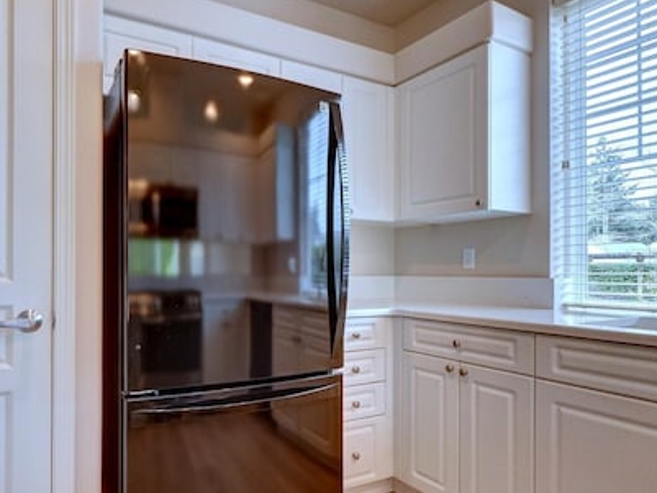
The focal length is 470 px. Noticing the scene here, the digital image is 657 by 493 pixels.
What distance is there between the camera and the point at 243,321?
151 centimetres

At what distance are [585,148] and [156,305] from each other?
6.49 feet

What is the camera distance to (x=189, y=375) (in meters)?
1.40

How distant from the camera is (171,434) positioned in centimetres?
137

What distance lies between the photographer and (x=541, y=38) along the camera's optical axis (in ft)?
7.96

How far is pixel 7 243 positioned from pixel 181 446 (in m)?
0.81

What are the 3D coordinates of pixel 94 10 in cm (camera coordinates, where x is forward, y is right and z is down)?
(147, -76, -75)

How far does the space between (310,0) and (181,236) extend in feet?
6.57

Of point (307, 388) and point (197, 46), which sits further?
point (197, 46)

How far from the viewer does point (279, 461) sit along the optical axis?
5.18ft

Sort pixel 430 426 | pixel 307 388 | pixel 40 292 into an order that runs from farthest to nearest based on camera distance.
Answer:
pixel 430 426, pixel 307 388, pixel 40 292

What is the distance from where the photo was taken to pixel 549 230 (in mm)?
2335

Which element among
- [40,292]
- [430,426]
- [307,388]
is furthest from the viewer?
[430,426]

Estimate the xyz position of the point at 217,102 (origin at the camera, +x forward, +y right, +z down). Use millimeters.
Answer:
(1497, -362, -456)

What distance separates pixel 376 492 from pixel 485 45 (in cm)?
214

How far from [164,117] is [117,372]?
816 mm

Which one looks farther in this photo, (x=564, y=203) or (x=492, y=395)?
(x=564, y=203)

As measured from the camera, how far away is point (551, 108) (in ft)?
7.82

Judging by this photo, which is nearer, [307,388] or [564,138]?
[307,388]

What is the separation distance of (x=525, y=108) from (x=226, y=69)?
1531 millimetres

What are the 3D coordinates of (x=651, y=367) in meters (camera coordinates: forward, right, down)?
(1.46, 0.89, 0.35)

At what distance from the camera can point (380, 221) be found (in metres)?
2.73

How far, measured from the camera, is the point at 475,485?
6.20ft
